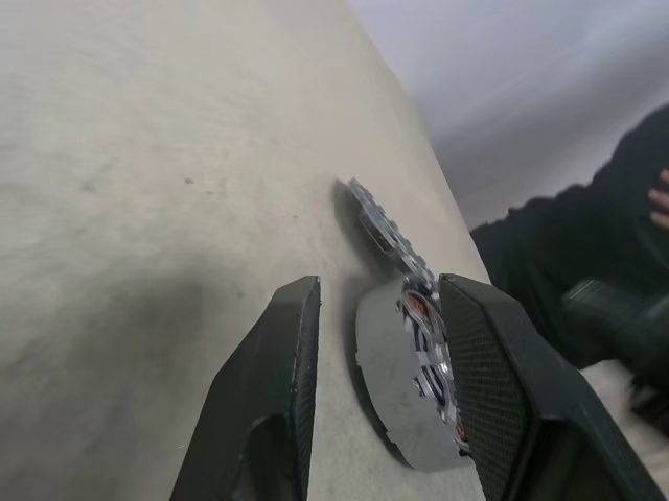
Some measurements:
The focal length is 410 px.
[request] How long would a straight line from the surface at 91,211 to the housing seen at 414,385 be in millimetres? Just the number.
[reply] 125
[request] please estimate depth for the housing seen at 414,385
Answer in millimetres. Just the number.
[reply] 159
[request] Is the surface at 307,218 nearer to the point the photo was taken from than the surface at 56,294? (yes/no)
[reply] No.
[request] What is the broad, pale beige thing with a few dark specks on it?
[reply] A flat surface, likely a tabletop.
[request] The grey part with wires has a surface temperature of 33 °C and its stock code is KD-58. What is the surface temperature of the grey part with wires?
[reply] Its surface temperature is 33 °C.
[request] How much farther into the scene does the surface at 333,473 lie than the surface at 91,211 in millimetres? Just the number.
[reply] 30
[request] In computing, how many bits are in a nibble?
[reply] Four bits.
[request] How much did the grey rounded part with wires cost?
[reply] I can't tell from the photo.
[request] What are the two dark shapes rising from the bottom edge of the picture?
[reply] They are the fingers of my gripper.
